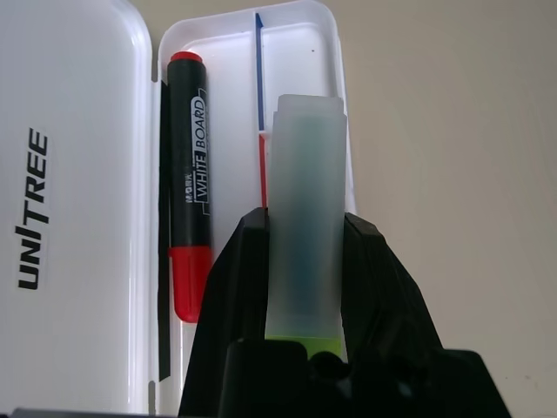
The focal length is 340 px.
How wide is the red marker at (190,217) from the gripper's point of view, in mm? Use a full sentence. The real-world width of the red marker at (190,217) is close to 16 millimetres.
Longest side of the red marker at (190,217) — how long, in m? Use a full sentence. Lengthwise, the red marker at (190,217) comes in at around 0.124 metres.
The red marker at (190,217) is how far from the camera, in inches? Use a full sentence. The red marker at (190,217) is at a depth of 5.9 inches.
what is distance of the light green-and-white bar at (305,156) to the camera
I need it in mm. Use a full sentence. In camera coordinates, the light green-and-white bar at (305,156) has a depth of 109 millimetres.
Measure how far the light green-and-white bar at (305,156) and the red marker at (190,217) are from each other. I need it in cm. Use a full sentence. The estimated distance from the red marker at (190,217) to the light green-and-white bar at (305,156) is 6.5 centimetres.
